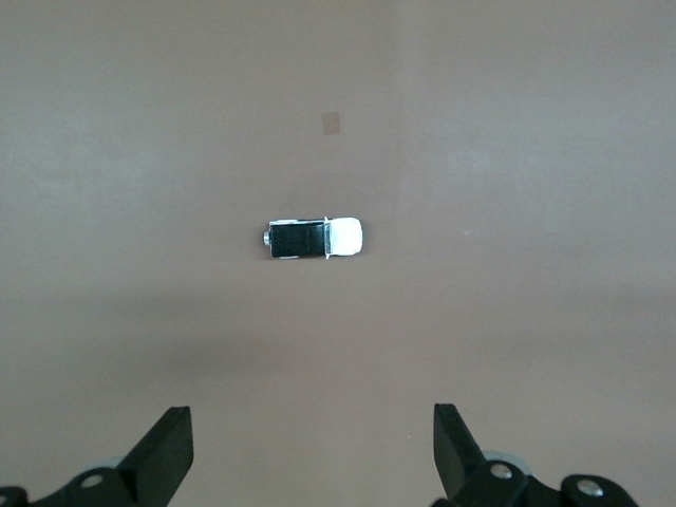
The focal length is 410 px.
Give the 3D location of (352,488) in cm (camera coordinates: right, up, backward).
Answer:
(1.7, -35.5, -62.6)

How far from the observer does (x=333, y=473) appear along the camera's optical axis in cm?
62.3

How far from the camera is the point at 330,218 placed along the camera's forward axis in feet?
1.904

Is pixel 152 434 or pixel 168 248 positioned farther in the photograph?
pixel 168 248

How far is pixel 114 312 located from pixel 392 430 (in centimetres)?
44.5

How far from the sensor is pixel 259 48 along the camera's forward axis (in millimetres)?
550

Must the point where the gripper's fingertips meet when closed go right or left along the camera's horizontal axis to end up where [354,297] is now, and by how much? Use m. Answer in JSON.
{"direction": "right", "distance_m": 0.029}

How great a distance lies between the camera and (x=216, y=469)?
61.8 centimetres

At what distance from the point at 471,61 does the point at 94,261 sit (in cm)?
59.7

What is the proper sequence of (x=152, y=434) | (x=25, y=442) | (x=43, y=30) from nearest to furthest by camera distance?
(x=152, y=434), (x=43, y=30), (x=25, y=442)

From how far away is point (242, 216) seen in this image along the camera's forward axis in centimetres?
57.7

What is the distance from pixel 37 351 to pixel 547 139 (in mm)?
792

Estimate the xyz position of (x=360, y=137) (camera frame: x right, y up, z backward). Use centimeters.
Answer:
(2.7, 16.7, -56.8)

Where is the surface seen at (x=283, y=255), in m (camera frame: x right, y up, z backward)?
(-0.078, 0.004, -0.558)

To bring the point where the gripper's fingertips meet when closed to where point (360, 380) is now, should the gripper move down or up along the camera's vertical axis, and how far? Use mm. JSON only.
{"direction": "down", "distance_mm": 120}

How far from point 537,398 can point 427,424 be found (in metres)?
0.171

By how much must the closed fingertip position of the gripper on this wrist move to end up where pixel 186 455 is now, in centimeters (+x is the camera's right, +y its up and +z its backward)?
(-4.5, -0.8, 1.9)

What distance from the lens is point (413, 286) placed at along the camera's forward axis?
1.946 feet

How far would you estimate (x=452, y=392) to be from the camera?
61.2 cm

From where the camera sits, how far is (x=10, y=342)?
0.587 m

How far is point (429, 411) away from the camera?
2.016ft

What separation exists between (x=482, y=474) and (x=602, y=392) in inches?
25.36

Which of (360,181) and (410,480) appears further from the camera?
(410,480)

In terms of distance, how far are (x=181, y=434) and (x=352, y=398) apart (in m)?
0.496

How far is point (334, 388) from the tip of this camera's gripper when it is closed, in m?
0.462

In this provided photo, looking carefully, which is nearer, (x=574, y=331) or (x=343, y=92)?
(x=343, y=92)

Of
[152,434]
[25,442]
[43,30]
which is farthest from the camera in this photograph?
[25,442]
